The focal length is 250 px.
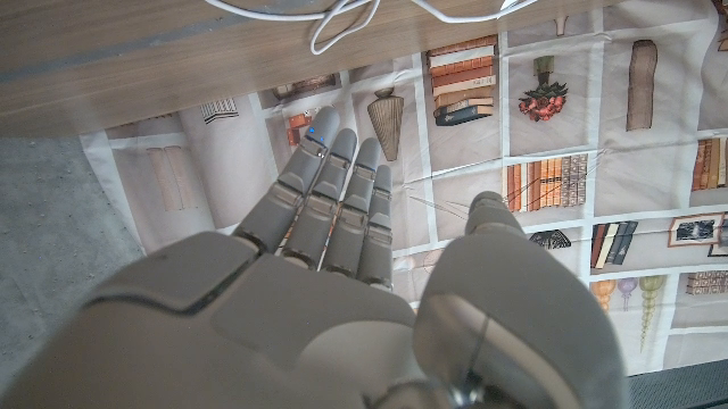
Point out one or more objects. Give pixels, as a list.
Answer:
- cable (342, 22)

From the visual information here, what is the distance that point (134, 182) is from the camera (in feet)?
1.788

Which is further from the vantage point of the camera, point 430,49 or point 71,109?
point 430,49

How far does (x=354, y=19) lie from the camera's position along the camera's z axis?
11.75 inches

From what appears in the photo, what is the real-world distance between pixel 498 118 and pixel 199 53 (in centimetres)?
52.7

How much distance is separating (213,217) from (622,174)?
91.7cm

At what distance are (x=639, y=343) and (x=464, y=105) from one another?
746 millimetres

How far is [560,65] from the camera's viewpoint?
508mm

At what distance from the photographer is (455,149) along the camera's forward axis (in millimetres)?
548

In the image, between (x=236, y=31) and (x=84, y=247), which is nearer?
(x=236, y=31)

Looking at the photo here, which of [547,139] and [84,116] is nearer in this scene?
[84,116]

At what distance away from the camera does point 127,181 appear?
541 mm

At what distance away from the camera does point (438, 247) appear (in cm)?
60.5

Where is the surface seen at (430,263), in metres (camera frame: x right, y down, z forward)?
(0.150, 0.111, 0.615)

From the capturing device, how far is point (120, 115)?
430mm

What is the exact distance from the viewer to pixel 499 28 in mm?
471

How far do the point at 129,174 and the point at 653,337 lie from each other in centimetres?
131.4

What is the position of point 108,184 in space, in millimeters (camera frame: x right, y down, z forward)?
(-545, -56, 529)
